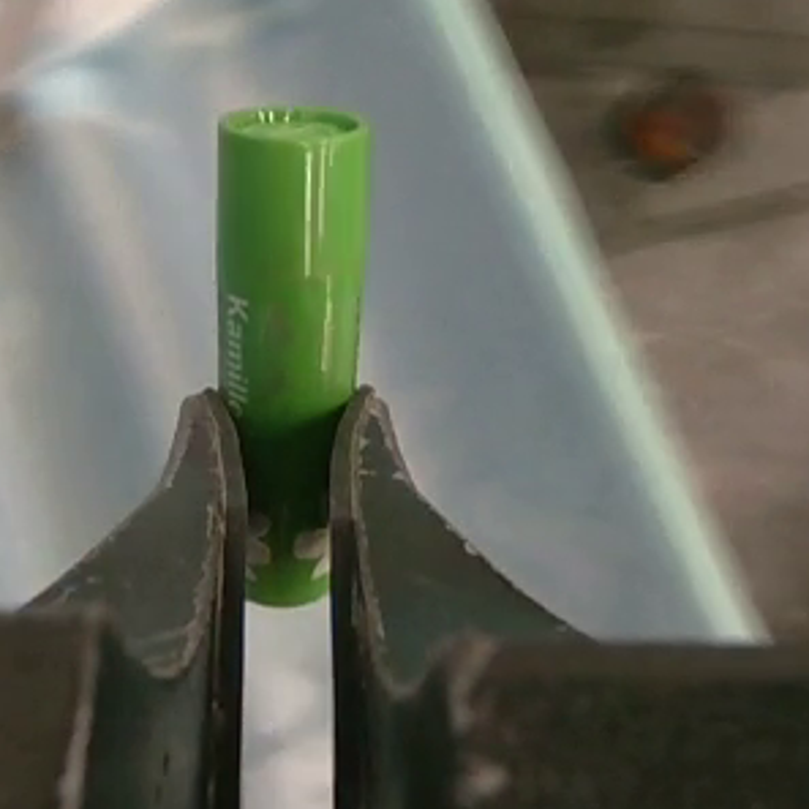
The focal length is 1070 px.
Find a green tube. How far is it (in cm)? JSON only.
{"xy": [290, 164], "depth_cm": 12.6}
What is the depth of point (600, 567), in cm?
39.5
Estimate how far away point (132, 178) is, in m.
0.45
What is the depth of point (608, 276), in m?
0.54
